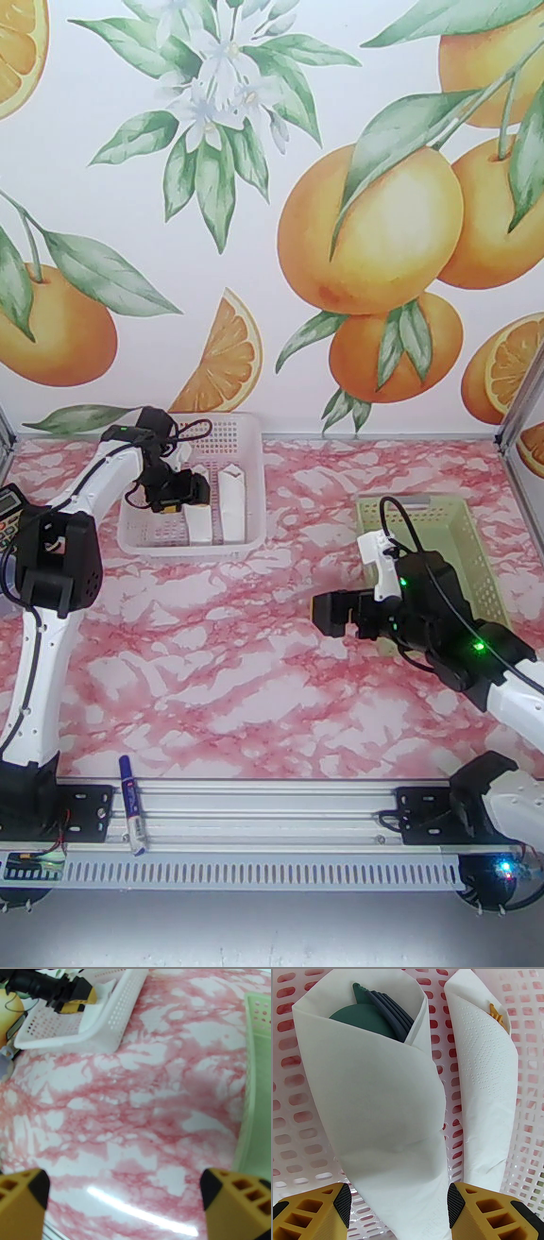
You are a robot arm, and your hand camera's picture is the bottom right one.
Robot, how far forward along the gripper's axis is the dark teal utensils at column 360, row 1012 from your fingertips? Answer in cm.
The dark teal utensils at column 360, row 1012 is 2.1 cm ahead.

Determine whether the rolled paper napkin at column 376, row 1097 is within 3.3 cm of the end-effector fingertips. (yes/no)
no

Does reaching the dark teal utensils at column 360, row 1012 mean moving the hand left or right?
That's left.

